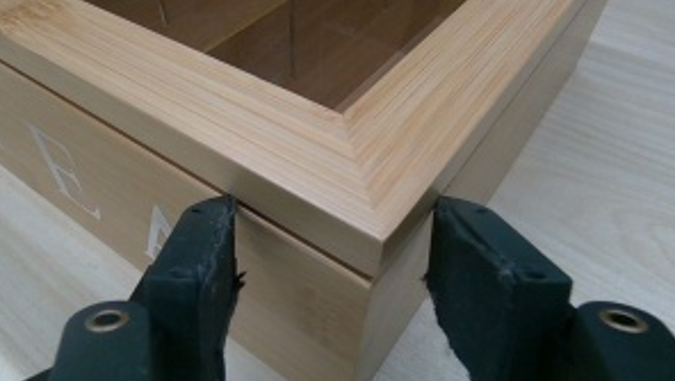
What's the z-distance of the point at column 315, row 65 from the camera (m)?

0.209

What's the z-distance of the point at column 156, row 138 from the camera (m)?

0.093

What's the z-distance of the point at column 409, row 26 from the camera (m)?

0.269

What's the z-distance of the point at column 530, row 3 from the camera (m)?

0.139

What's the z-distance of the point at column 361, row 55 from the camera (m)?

0.239

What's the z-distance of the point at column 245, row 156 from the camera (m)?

0.084

